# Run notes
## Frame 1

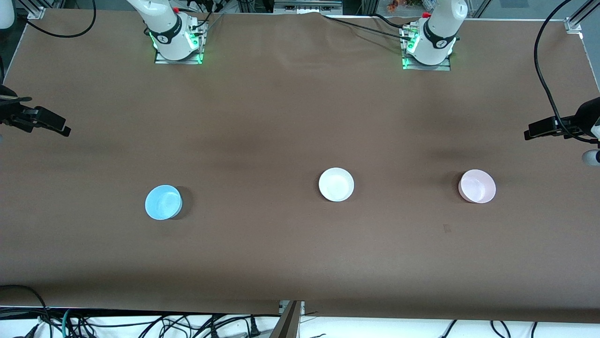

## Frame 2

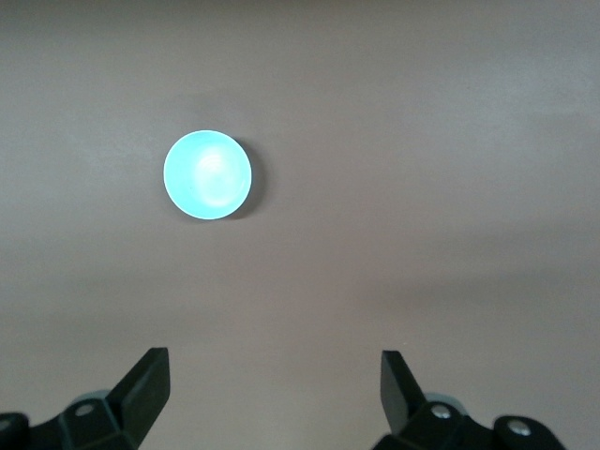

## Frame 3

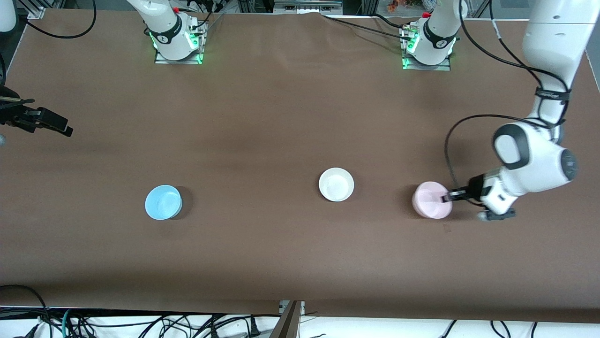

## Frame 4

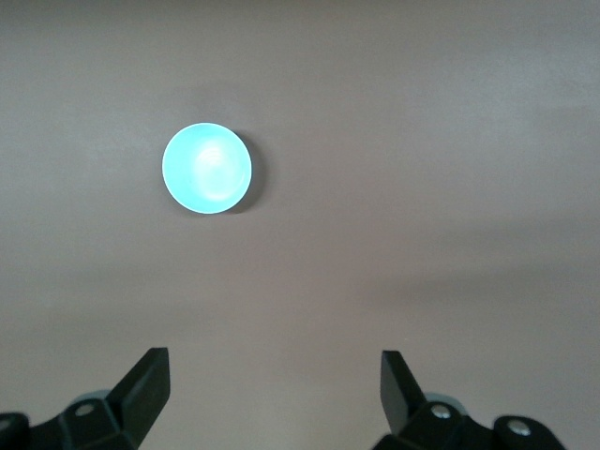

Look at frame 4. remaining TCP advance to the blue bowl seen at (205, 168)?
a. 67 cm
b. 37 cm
b. 37 cm
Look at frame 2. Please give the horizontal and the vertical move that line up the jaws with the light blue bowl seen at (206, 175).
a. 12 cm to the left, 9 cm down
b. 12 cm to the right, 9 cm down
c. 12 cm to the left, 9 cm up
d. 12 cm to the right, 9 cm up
c. 12 cm to the left, 9 cm up
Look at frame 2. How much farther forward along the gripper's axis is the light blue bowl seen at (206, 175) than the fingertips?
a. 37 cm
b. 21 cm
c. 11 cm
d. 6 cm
a. 37 cm
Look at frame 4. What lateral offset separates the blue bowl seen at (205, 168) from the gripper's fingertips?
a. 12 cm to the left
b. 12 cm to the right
a. 12 cm to the left
